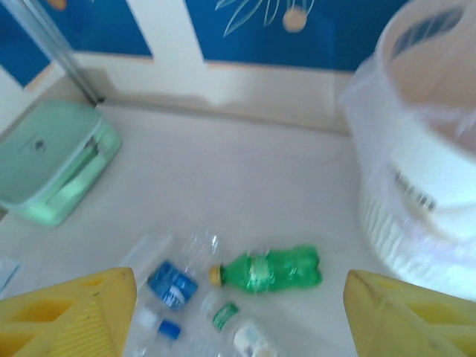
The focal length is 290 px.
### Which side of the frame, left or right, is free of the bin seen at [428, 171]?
left

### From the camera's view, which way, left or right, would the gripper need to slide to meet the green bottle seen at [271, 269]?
right

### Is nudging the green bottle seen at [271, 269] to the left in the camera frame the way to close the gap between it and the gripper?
yes

